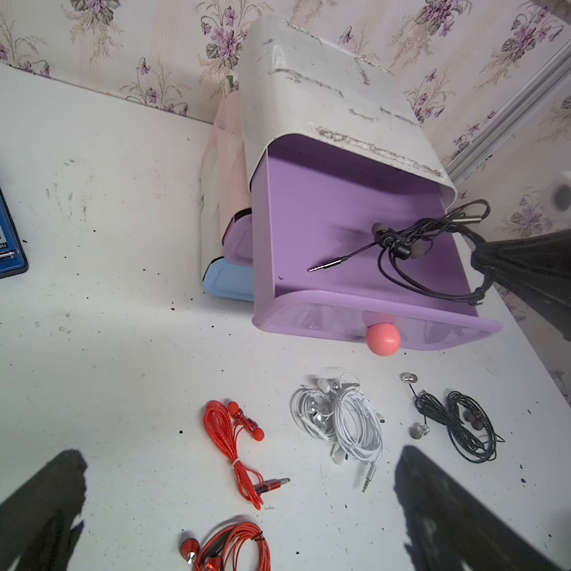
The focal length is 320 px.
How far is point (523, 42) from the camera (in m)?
0.634
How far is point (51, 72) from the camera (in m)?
0.528
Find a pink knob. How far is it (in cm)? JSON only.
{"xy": [384, 338], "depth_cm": 23.1}
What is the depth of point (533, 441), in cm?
48.8
